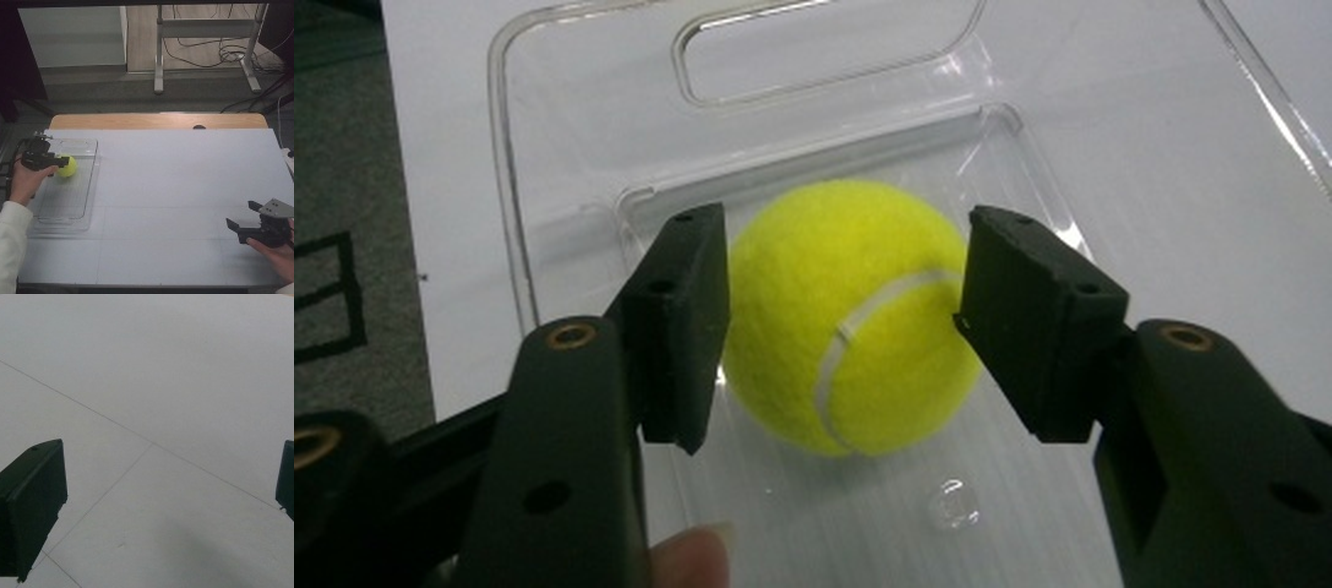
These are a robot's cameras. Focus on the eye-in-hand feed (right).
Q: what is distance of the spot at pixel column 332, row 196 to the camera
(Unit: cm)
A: Approximately 85.2 centimetres
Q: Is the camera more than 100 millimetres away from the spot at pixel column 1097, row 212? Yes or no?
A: Yes
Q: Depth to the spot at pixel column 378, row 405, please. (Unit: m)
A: Approximately 0.766 metres
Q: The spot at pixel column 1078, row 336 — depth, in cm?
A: Approximately 8.0 centimetres
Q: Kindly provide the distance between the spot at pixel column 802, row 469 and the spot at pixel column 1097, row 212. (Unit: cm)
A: Approximately 13.5 centimetres
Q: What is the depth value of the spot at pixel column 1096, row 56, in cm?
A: Approximately 20.9 centimetres
